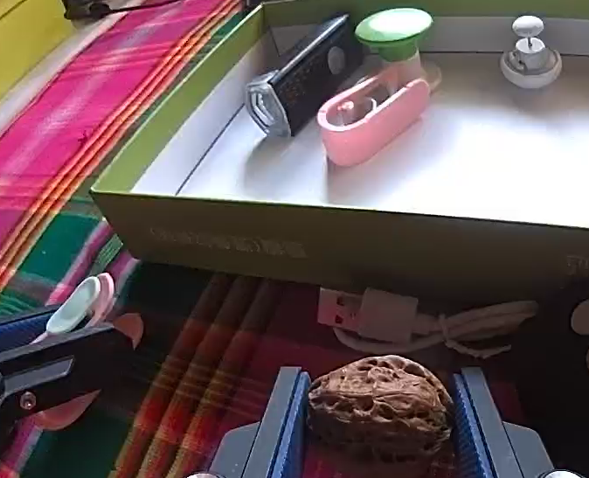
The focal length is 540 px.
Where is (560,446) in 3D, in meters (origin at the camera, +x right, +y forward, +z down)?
(0.060, 0.106, 0.048)

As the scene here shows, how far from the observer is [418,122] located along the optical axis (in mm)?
211

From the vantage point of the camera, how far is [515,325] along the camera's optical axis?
130mm

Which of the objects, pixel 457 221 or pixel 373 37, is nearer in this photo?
pixel 457 221

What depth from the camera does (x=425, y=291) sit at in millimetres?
146

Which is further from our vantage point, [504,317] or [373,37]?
[373,37]

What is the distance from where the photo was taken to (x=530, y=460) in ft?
0.264

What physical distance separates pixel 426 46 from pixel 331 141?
8.8cm

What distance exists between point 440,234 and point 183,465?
95mm

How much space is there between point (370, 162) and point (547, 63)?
8.6 cm

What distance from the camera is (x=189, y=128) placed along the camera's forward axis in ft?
0.739

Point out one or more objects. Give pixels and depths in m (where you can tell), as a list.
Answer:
- box (467, 257): 0.129 m
- brown walnut (381, 416): 0.104 m
- white USB cable (414, 318)

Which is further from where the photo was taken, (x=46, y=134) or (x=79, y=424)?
(x=46, y=134)

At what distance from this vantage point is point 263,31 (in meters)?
0.265

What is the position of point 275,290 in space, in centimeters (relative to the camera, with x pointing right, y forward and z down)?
(-0.6, 17.5, 1.7)

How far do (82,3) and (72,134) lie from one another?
30.9 cm

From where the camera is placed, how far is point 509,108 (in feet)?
0.654

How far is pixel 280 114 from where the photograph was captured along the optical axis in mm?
219
